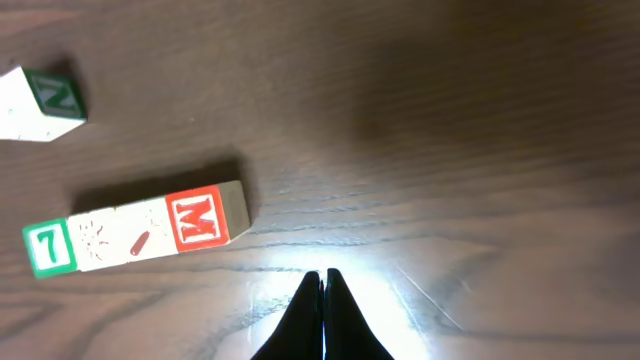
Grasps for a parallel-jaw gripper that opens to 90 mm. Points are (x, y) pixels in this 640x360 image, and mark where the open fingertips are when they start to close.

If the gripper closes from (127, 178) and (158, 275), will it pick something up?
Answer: Yes

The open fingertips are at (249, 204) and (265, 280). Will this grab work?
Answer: No

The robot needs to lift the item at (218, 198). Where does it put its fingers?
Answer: [[138, 181], [160, 268]]

